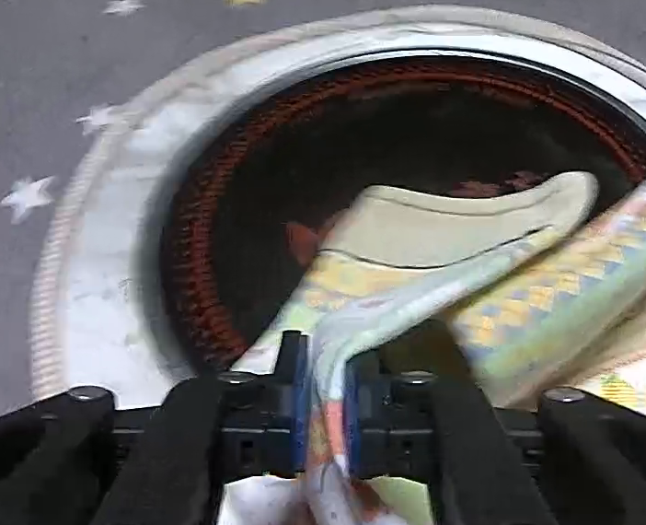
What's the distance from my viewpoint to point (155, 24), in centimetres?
approximately 40.0 cm
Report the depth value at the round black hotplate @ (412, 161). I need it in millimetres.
approximately 303 mm
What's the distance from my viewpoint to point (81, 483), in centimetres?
approximately 7.8 cm
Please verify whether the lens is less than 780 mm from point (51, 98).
yes
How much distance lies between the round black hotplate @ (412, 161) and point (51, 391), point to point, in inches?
approximately 7.1 in
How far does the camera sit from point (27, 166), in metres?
approximately 0.324 m
